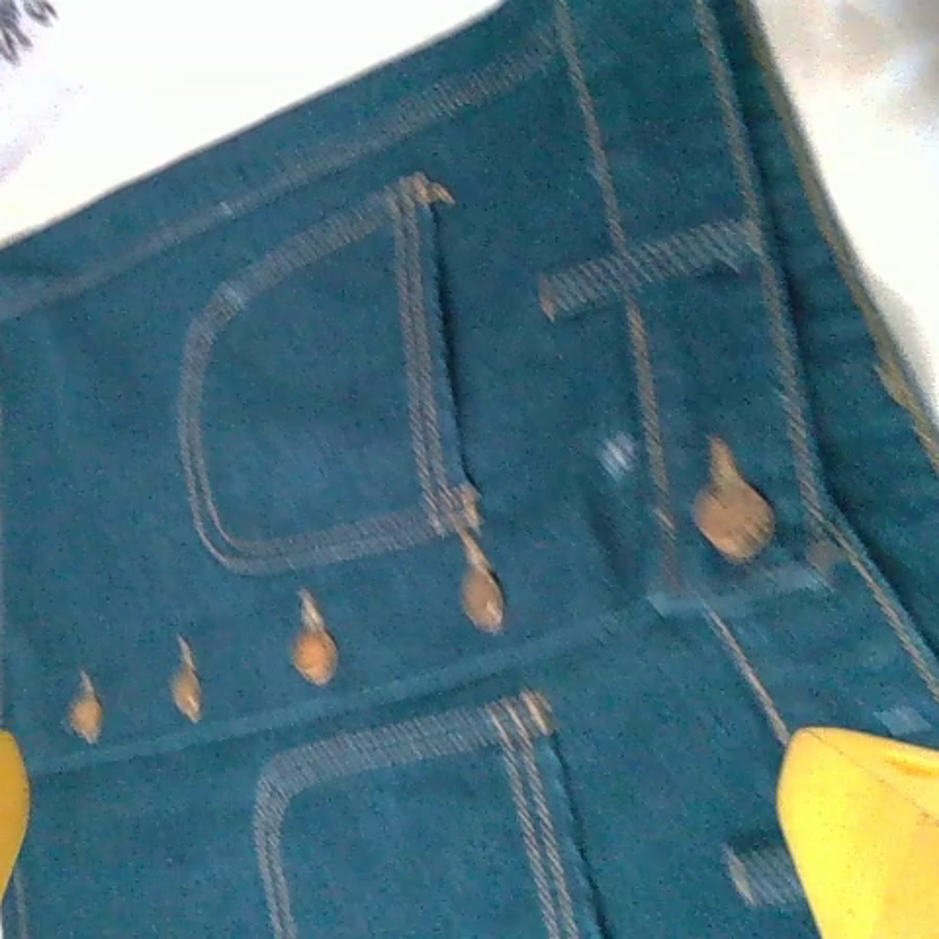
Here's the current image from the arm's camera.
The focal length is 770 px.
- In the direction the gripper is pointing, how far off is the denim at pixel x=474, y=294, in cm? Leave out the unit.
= 19.8
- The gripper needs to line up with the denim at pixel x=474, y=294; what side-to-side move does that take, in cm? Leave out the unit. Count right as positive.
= +2.6
